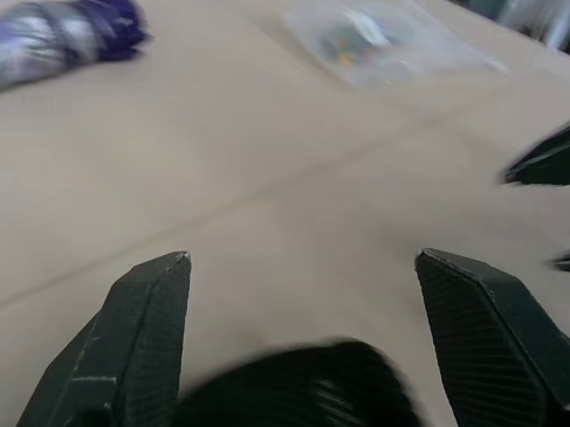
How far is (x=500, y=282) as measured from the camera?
77 millimetres

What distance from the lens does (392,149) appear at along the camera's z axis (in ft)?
1.101

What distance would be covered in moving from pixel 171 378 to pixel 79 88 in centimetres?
28.0

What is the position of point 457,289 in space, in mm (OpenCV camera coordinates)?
(31, 14, 83)

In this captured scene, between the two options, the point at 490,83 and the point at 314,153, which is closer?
the point at 314,153

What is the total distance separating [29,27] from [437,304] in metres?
0.295

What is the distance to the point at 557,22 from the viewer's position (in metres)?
1.165

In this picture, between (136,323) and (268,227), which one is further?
(268,227)

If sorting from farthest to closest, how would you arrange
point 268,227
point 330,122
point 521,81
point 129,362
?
point 521,81, point 330,122, point 268,227, point 129,362

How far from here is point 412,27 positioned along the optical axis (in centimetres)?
50.8

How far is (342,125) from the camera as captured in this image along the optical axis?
0.344m

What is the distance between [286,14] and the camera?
459 mm

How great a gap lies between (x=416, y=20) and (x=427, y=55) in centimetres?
8.0

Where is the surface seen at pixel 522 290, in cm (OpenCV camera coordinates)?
(3.8, 1.2, 7.5)

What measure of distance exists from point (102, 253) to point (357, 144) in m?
0.194

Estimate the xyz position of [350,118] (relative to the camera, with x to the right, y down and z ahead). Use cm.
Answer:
(4.9, -7.2, 35.6)

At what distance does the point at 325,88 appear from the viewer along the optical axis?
383 millimetres

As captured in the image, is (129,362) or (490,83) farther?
(490,83)

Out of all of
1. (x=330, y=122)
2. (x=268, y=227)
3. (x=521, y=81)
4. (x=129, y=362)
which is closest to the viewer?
(x=129, y=362)

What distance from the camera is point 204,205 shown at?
24.6cm

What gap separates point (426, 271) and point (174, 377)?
0.057 m

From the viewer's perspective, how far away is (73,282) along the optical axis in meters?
0.191

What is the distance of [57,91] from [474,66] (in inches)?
15.96
